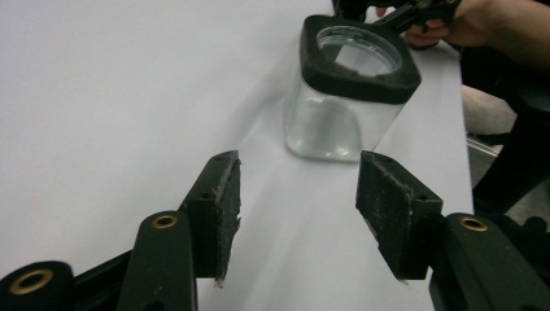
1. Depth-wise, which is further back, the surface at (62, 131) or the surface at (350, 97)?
The surface at (62, 131).
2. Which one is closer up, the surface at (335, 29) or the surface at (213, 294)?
The surface at (213, 294).
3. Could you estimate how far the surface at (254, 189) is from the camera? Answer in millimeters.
201 millimetres.
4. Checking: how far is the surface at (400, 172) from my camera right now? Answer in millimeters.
86 millimetres.
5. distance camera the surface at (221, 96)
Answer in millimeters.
259 millimetres.
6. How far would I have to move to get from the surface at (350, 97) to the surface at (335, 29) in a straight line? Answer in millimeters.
61 millimetres.
